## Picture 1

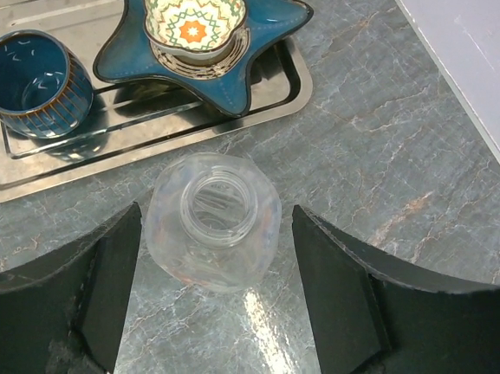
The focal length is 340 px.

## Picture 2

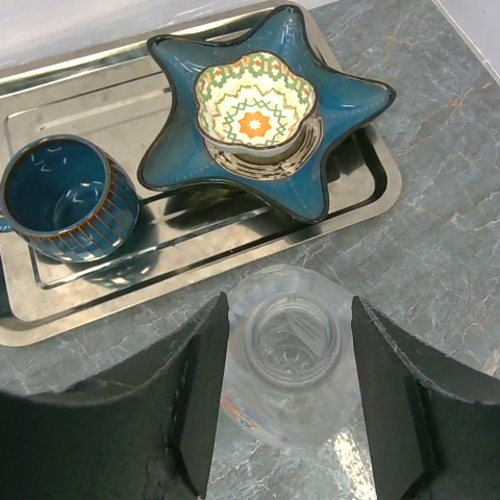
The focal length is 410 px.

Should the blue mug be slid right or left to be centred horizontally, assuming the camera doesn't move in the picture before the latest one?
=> right
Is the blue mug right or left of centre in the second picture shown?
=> left
